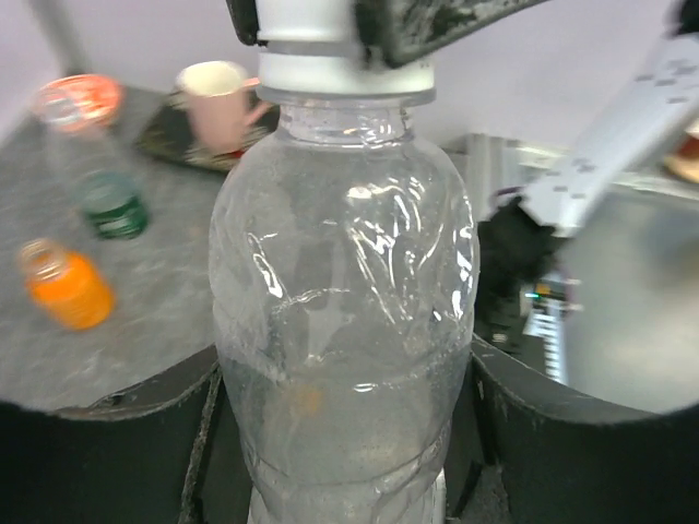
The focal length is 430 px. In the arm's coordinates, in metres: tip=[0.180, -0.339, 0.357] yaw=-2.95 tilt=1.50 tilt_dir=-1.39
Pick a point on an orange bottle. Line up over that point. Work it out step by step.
Orange bottle: at (63, 283)
Spot straight below the gripper: (332, 479)
Offset right in the picture ~ -0.277 m
Offset up in the picture ~ 0.162 m
Picture right, in the arm's axes = (cos(yaw), sin(yaw)) = (cos(-2.95), sin(-2.95)) = (-0.982, -0.190)
Picture up, in the arm's axes = (-sin(yaw), cos(yaw)) = (0.190, -0.982)
Move = offset right * picture right + offset up * picture up = -0.277 * (-0.982, -0.190) + 0.162 * (0.190, -0.982) = (0.303, -0.106) m
Goal = tip + move = (0.180, -0.339) + (0.303, -0.106) = (0.483, -0.445) m
Distance to move = sqrt(0.303**2 + (-0.106)**2) = 0.321 m
Already lined up (within 0.02 m)? 0.321 >= 0.02, so no
